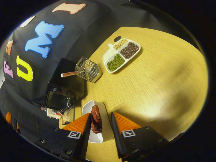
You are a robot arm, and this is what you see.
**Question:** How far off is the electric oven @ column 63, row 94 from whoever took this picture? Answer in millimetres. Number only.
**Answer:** 278

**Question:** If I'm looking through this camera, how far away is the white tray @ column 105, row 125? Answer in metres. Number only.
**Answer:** 0.152

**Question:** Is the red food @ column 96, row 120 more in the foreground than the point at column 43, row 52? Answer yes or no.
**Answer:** Yes

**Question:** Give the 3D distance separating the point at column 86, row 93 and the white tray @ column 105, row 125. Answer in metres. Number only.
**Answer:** 0.230

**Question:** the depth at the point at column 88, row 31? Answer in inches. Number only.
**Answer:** 14.9

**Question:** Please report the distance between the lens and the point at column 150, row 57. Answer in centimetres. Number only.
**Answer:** 17.2

